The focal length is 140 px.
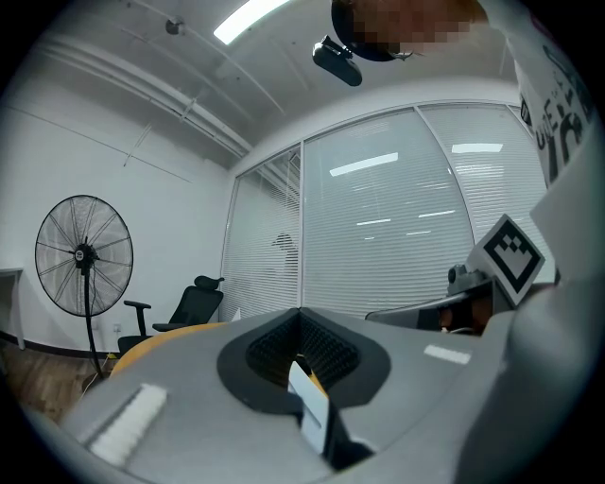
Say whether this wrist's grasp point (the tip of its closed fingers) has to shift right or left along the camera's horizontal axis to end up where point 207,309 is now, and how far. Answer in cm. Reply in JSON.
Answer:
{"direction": "left", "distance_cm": 78.2}

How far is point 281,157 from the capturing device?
143.4 cm

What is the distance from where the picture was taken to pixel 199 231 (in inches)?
59.77

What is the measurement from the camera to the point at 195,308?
103.5 cm

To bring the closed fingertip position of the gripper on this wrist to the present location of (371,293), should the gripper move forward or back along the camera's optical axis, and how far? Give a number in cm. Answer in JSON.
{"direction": "forward", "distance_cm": 63.0}

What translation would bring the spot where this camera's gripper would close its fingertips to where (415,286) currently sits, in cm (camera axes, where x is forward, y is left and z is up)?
(50.9, -62.1, -20.0)

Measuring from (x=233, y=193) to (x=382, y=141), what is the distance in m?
1.769

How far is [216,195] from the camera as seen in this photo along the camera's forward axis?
1.770 meters

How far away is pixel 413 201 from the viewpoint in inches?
27.68

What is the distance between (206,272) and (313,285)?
132.0cm

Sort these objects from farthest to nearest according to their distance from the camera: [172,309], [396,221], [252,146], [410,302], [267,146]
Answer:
[252,146] > [267,146] > [172,309] > [396,221] > [410,302]

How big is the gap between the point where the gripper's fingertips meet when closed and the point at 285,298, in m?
0.998

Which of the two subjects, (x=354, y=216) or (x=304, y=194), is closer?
(x=354, y=216)

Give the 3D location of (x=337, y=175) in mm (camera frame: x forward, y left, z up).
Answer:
(1015, -302, 497)

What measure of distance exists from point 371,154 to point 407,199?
443mm

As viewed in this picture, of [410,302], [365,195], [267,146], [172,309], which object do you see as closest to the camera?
[410,302]

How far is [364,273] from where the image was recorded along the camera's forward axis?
0.786 metres

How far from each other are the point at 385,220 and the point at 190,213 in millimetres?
1945

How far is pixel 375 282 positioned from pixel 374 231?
0.998 feet

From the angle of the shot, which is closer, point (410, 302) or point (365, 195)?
point (410, 302)

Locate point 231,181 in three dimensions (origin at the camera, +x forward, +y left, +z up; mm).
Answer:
(1864, 975, 841)

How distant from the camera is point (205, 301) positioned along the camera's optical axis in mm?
1090

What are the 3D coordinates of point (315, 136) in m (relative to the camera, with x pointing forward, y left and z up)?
(1.210, -0.164, 1.015)

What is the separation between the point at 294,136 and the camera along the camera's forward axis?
1368mm

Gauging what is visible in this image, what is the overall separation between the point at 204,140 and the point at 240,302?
229.7 centimetres

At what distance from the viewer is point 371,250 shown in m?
0.794

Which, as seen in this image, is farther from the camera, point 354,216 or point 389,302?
point 354,216
